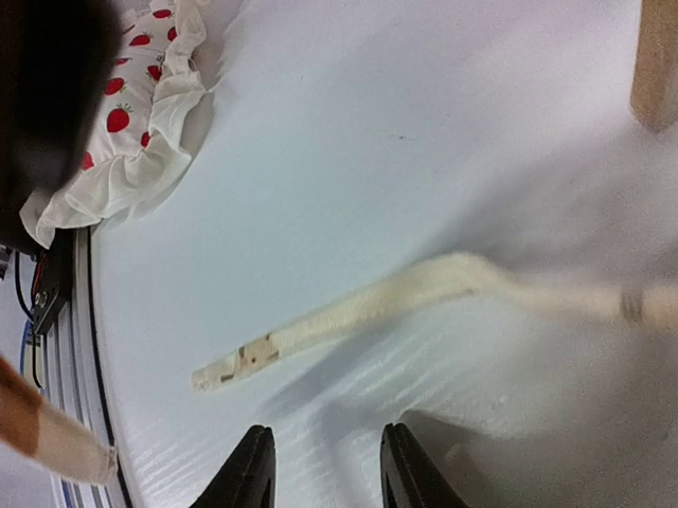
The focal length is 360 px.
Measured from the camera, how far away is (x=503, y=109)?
112 mm

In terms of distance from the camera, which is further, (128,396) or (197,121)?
(197,121)

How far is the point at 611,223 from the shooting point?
8.3 centimetres

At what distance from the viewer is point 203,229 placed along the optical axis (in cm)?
17.6

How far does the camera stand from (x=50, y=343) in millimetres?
226

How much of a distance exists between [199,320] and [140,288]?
0.208 ft

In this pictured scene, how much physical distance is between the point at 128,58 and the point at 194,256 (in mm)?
177

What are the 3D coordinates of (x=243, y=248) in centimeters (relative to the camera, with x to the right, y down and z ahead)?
(-3.9, -0.3, 15.6)

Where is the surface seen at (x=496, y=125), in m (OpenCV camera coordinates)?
(0.057, -0.045, 0.112)

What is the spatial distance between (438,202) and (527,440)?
0.255 feet

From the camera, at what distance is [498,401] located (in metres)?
0.086

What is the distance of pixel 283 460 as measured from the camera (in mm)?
113

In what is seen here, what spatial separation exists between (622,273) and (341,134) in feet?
0.383

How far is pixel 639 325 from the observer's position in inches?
2.82

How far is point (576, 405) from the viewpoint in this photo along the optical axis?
75 mm

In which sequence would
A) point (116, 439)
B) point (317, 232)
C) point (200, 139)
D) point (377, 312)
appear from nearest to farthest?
1. point (377, 312)
2. point (317, 232)
3. point (116, 439)
4. point (200, 139)

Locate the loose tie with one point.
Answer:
(350, 318)

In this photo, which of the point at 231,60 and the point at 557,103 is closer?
the point at 557,103
